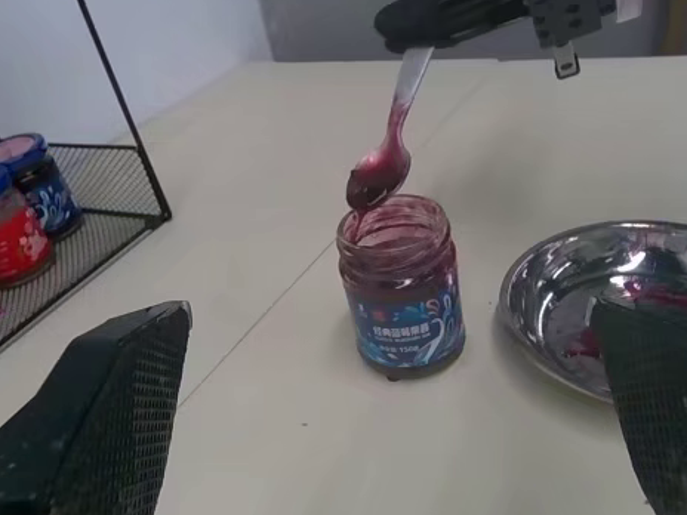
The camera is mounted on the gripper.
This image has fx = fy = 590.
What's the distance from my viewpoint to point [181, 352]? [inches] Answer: ~3.9 in
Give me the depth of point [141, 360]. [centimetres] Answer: ~8.0 cm
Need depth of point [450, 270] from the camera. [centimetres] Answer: ~27.3 cm
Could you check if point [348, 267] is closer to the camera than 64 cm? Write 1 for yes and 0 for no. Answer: 1
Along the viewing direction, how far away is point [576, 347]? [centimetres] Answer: ~28.1 cm
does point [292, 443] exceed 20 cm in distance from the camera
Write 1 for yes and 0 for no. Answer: 1
